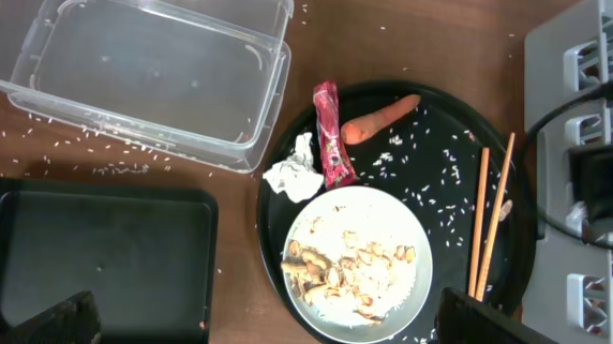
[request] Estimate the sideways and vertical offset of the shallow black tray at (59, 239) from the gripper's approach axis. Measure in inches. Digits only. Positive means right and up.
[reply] (-9.8, -6.4)
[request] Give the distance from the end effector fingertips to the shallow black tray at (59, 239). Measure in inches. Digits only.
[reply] 15.6
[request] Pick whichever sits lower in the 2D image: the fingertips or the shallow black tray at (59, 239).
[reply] the fingertips
